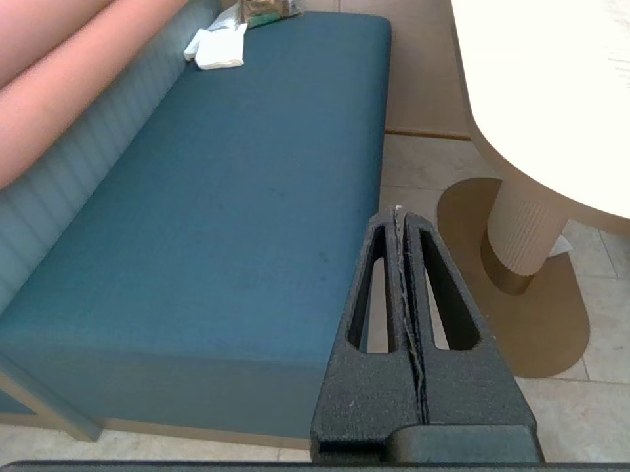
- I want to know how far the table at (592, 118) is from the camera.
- 0.422 m
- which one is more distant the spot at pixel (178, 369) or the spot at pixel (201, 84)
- the spot at pixel (201, 84)
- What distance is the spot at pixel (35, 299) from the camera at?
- 0.663 m
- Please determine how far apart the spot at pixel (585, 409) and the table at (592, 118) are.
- 0.740 m
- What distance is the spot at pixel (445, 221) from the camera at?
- 1.267 m
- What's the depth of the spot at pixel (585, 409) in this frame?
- 0.870 m
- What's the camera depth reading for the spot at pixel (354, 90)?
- 1.017 m
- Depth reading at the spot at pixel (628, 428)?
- 0.832 m
